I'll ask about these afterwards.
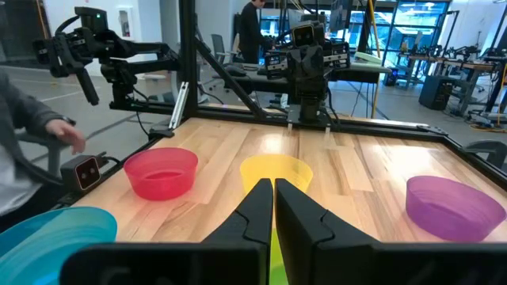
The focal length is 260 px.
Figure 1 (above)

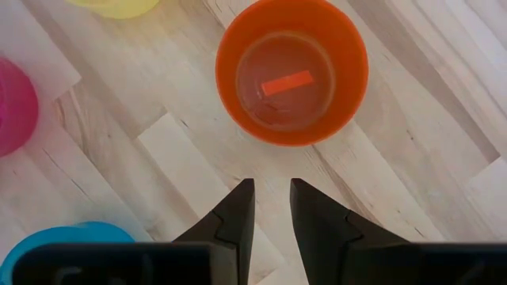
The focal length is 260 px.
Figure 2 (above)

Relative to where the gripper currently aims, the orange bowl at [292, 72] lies 2.8 centimeters right and 3.4 centimeters up.
